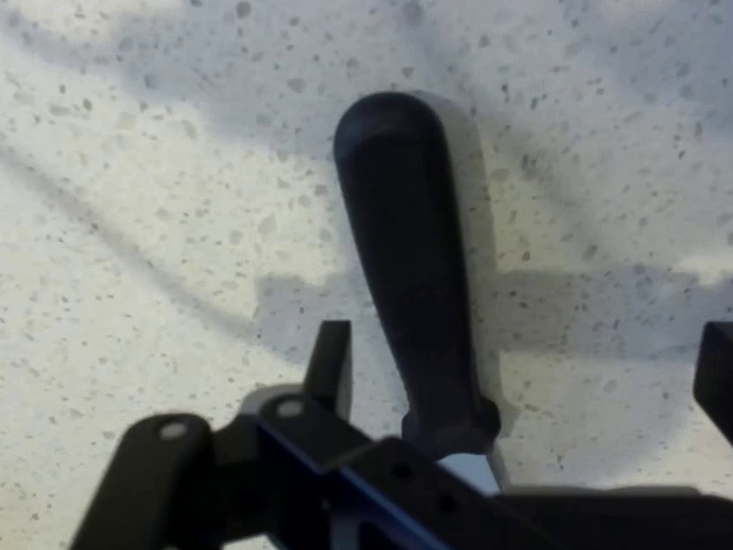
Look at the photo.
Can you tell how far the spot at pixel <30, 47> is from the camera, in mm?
163 mm

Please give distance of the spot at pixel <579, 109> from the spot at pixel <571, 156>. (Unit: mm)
13 mm

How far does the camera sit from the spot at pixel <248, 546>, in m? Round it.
0.28 m

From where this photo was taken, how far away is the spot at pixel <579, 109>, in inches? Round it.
7 in

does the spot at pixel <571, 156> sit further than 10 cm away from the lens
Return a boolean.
True

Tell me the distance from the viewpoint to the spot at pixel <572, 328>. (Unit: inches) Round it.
8 in

